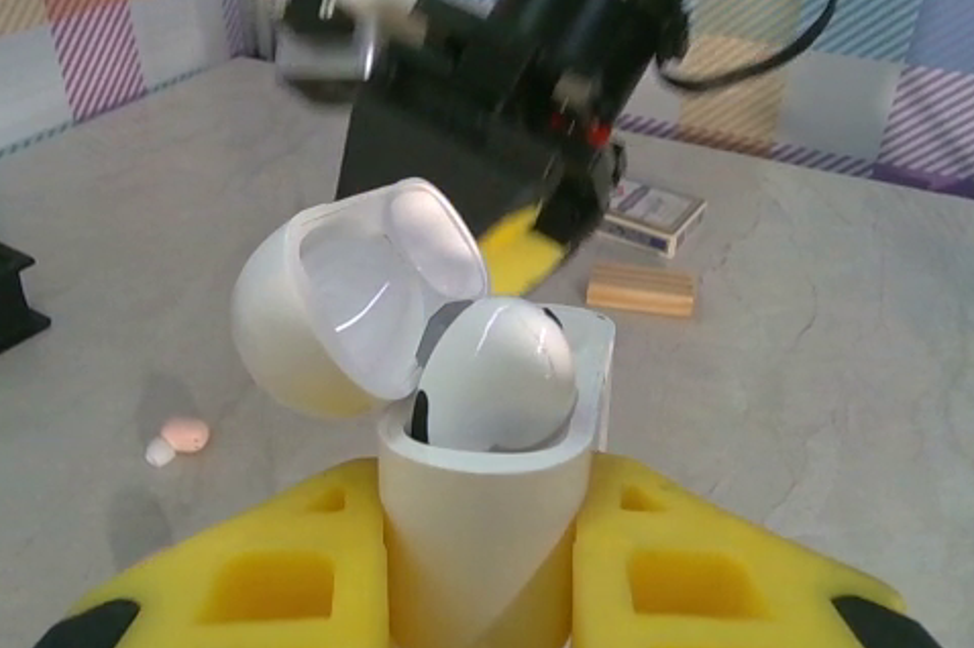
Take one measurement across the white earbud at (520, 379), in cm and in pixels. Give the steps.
Physical span ≈ 1.5 cm
Opposite edges: (424, 364), (575, 388)
Span in the image = √((575 − 424)² + (388 − 364)²) = 153 px
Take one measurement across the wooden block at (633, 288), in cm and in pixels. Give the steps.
Physical span ≈ 6.0 cm
Opposite edges: (590, 283), (695, 296)
Span in the image = √((695 − 590)² + (296 − 283)²) = 106 px
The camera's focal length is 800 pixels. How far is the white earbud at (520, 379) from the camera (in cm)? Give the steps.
Distance = focal length × physical span / span in the image = 800 × 1.5 / 153 = 7.8 cm
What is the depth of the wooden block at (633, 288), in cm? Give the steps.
Distance = focal length × physical span / span in the image = 800 × 6.0 / 106 = 45.3 cm
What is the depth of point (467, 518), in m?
0.069
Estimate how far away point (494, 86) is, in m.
0.228
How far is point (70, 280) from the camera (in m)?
0.471
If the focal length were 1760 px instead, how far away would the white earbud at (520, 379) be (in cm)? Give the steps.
Distance = focal length × physical span / span in the image = 1760 × 1.5 / 153 = 17.3 cm
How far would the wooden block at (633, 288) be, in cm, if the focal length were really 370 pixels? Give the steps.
Distance = focal length × physical span / span in the image = 370 × 6.0 / 106 = 20.9 cm
